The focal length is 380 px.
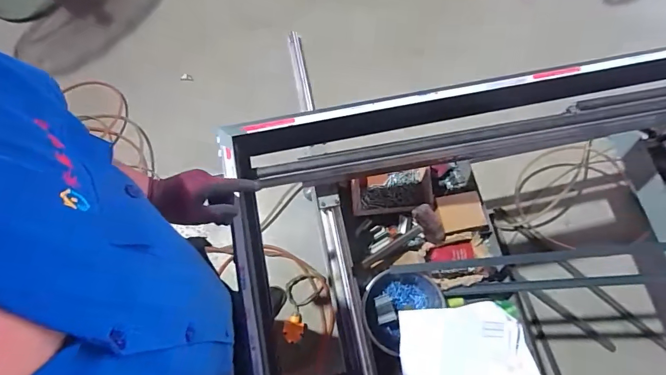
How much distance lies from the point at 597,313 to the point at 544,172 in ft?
2.136

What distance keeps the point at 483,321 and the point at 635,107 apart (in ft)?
2.076

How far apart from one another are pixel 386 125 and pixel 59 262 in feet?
2.241

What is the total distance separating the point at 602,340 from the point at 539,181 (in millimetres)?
712

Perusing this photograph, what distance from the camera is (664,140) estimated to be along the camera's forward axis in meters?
1.195

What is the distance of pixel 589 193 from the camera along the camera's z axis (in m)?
1.830

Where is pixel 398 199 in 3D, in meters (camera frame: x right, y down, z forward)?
(0.190, 0.035, 1.101)

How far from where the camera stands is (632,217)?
1.666m

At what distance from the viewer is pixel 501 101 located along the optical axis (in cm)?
85.4

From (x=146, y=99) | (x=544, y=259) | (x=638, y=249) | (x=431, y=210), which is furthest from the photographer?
(x=146, y=99)

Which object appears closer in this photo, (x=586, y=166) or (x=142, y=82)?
(x=586, y=166)

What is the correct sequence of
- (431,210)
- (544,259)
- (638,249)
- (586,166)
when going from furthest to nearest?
(586,166), (544,259), (638,249), (431,210)

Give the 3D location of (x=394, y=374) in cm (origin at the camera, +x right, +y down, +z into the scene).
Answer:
(15.0, 45.5, 92.5)

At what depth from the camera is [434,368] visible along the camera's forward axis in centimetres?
94.0

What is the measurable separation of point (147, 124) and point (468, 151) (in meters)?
1.879

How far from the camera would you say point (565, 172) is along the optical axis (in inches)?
72.37

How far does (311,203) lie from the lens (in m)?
1.739

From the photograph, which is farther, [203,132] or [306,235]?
[203,132]

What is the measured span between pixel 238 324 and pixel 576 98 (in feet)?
2.935

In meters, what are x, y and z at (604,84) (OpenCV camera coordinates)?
(0.630, -0.239, 0.882)

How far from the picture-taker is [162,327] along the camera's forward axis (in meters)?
0.335

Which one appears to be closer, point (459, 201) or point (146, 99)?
point (459, 201)

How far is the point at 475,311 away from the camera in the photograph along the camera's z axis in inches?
38.73
